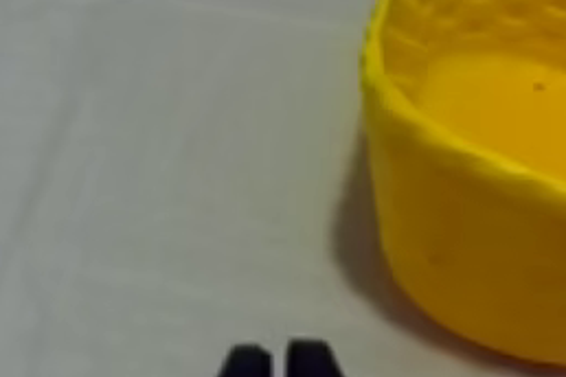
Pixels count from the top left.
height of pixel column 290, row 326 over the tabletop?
Roughly 0.0 in.
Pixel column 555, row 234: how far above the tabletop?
Roughly 3.4 in.
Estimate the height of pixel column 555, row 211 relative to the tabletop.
Roughly 3.8 in.
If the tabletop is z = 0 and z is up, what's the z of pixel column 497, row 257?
Roughly 2.6 in.
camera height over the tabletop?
Roughly 10.4 in.
